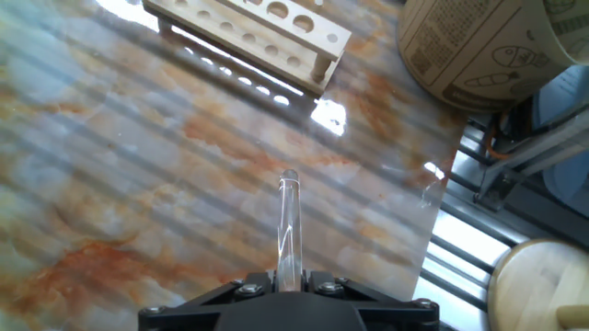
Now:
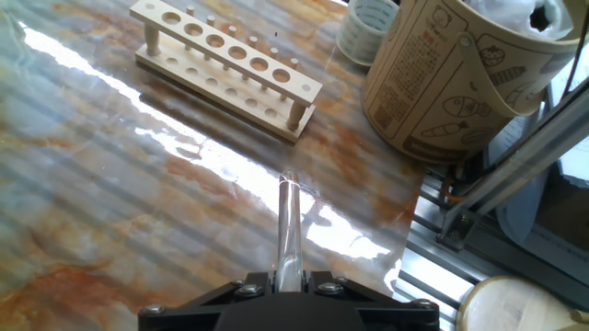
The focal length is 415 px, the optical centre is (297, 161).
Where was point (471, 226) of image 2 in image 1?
[513, 186]
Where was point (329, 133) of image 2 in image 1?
[358, 82]
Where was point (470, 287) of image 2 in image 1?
[506, 250]
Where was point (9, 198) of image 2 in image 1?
[28, 172]
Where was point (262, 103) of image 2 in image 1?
[284, 50]
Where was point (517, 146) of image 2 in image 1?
[577, 110]
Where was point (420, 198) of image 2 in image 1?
[458, 153]
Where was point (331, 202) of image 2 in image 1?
[360, 162]
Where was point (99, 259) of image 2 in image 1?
[125, 234]
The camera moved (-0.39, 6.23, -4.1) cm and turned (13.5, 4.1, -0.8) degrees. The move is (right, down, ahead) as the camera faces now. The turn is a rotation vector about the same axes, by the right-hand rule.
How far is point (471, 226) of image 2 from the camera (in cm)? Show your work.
Same point in image 1: (513, 186)
Lens distortion: small
Without the rotation = (513, 186) rotated by (-13.5, -4.1, 0.8) degrees = (484, 288)
Disparity in y = 288 - 226 = 62 px
Pixels from centre = 288 - 161 = 127 px
Depth = (focal length · move down - pixels from centre · move ahead) / disparity = (415 · 6.23 - 127 · (-4.1)) / 62 = (2585.45 - (-520.7)) / 62 = 3106.15 / 62 = 50.1 cm
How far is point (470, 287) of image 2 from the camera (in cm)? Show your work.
Same point in image 1: (506, 250)
Lens distortion: small
Without the rotation = (506, 250) rotated by (-13.5, -4.1, 0.8) degrees = (483, 358)
Disparity in y = 358 - 287 = 71 px
Pixels from centre = 358 - 161 = 197 px
Depth = (focal length · move down - pixels from centre · move ahead) / disparity = (415 · 6.23 - 197 · (-4.1)) / 71 = (2585.45 - (-807.7)) / 71 = 3393.15 / 71 = 47.8 cm
